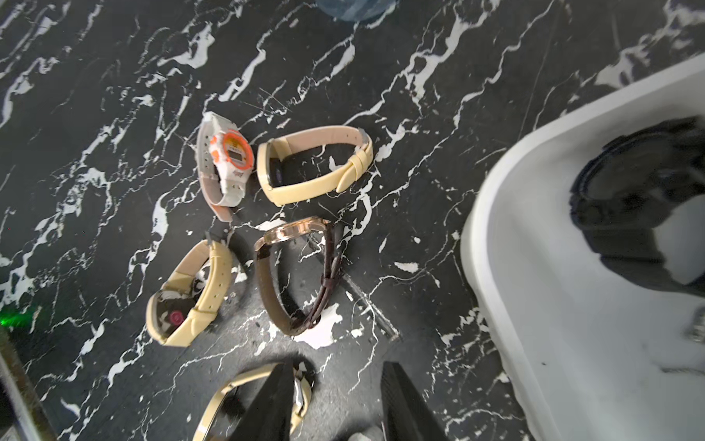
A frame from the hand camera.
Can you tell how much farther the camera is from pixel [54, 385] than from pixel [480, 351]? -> Approximately 3.5 centimeters
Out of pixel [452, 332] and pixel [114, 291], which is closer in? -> Pixel [452, 332]
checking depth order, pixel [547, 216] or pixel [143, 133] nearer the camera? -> Pixel [547, 216]
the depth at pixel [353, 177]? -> Approximately 17.3 centimeters
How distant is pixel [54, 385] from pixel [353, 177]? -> Approximately 29.1 centimeters
